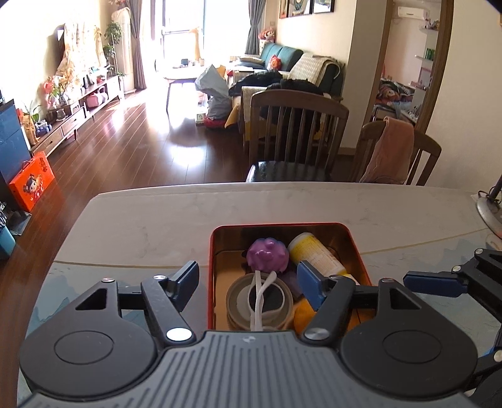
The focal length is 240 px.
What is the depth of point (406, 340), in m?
0.04
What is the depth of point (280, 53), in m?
2.58
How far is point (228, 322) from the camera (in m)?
0.25
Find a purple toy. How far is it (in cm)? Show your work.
Location: (267, 255)
Edges: (246, 255), (288, 255)
Size in the image = 288 - 246 = 42 px
Physical size: about 5.0 cm
Distance from the camera = focal length * physical size / size in the image = 240 * 5.0 / 42 = 28.6 cm
